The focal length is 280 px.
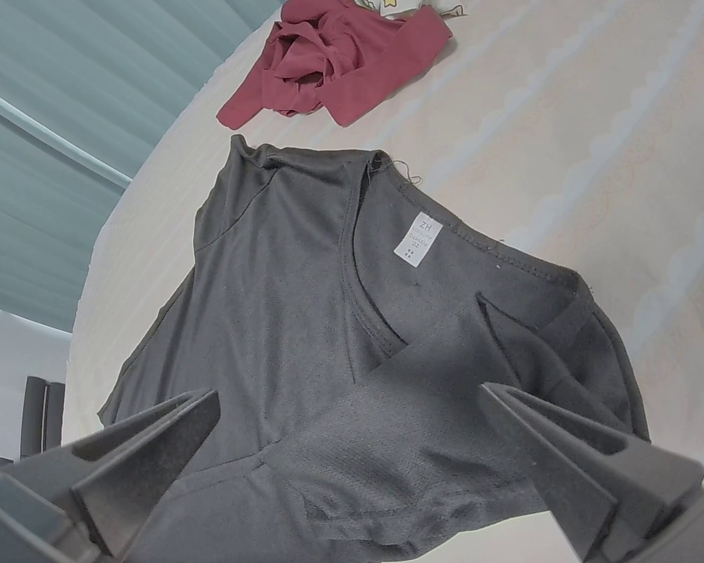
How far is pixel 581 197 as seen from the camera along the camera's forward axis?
13.1cm

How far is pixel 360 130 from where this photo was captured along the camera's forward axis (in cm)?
24.7

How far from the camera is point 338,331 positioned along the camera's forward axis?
0.189 m

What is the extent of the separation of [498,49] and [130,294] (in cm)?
67.8

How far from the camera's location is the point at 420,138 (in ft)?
0.676

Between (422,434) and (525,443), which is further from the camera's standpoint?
(422,434)

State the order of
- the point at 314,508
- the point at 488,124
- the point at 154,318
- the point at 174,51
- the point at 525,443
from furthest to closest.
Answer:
the point at 174,51, the point at 154,318, the point at 488,124, the point at 314,508, the point at 525,443

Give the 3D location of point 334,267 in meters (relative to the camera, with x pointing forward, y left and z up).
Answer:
(0.207, 0.012, 0.010)

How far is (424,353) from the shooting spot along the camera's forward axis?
0.154 meters

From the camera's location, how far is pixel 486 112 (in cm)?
18.0

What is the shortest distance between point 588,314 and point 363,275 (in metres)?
0.132

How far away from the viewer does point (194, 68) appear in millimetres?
1041

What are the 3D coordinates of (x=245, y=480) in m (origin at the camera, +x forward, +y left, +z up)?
(0.185, 0.078, -0.152)

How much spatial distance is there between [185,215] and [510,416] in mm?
498

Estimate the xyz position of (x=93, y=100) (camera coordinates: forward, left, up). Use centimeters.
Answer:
(88.6, 125.8, 84.6)

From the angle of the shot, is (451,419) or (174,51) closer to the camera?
(451,419)

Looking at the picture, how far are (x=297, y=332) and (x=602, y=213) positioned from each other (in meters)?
0.208

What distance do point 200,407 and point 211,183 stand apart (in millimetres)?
423

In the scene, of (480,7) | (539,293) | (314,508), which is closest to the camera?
(539,293)

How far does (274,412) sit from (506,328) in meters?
0.161

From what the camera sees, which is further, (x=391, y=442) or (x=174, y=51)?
(x=174, y=51)

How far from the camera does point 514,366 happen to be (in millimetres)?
126

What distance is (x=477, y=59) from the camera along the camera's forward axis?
7.80 inches
